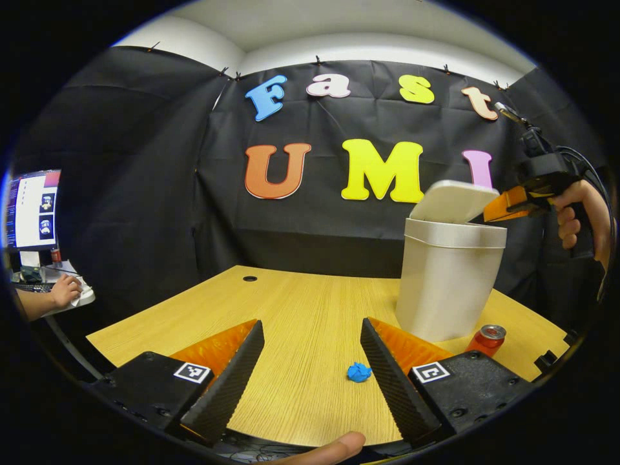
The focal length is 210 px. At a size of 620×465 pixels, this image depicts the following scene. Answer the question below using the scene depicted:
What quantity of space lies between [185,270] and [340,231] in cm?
69.7

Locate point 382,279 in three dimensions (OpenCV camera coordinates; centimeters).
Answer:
(26.9, 20.2, 72.2)

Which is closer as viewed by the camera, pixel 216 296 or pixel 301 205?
pixel 216 296

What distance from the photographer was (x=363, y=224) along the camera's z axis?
0.755m

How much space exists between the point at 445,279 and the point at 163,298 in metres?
0.968

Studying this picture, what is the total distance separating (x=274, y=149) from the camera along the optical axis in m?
0.799

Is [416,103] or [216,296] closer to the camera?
[216,296]

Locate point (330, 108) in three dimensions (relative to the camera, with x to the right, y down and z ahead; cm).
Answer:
(8.7, -62.9, 76.2)

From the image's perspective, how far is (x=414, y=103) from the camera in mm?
698

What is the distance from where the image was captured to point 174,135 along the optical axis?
675 mm

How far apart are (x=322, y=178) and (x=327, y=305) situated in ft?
1.729

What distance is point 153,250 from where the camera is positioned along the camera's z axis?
0.650 m

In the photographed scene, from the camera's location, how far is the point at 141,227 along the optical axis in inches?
23.55

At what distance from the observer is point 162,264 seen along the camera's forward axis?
686 millimetres

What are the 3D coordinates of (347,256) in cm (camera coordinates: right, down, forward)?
(14.2, 10.1, 76.5)

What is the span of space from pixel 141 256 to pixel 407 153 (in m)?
1.159

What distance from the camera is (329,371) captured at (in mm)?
256

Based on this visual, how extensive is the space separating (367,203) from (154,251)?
87.6 centimetres

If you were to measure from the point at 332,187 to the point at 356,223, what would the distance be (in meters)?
0.183

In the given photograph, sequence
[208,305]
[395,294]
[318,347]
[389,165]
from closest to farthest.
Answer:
[318,347] → [208,305] → [395,294] → [389,165]

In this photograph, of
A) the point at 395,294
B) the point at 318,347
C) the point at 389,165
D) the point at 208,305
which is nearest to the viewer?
the point at 318,347

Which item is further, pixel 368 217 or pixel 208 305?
pixel 368 217

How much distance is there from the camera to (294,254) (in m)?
0.796
